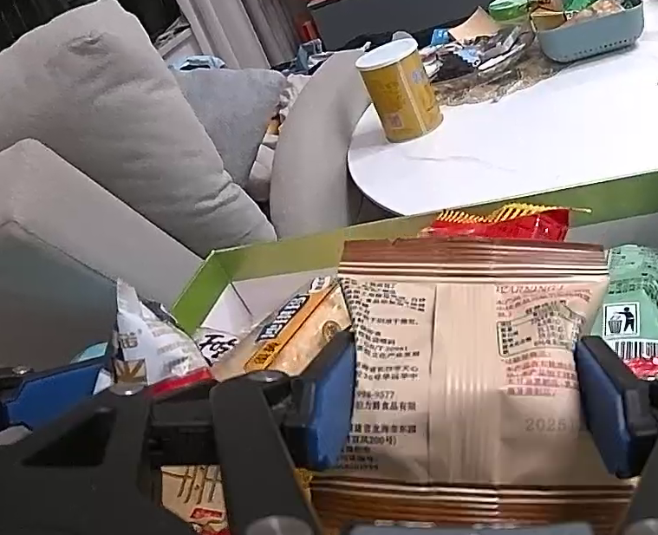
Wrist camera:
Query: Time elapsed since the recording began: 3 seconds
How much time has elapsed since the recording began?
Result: 3 seconds have elapsed since the recording began.
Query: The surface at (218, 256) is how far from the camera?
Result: 39.2 cm.
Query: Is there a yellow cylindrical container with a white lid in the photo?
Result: Yes, there is a yellow cylindrical container with a white lid.
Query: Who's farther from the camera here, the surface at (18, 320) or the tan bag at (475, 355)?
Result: The surface at (18, 320).
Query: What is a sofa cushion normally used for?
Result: A sofa cushion is normally used for making a seat softer and more comfortable to sit on or lean against.
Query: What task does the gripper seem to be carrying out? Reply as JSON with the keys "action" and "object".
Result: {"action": "picking up or placing", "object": "snack packet"}
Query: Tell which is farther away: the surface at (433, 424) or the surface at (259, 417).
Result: The surface at (433, 424).
